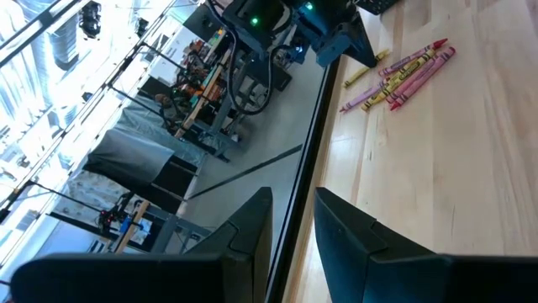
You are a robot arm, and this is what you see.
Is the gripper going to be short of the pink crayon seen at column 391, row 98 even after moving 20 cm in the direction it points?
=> Yes
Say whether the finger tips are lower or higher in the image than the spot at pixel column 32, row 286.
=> Higher
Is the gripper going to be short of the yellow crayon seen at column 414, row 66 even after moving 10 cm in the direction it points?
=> Yes
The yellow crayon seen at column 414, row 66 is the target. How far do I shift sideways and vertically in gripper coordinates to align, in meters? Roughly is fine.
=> 0.17 m right, then 0.04 m up
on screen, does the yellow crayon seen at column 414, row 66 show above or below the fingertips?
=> Above
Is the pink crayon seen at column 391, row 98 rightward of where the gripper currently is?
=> Yes
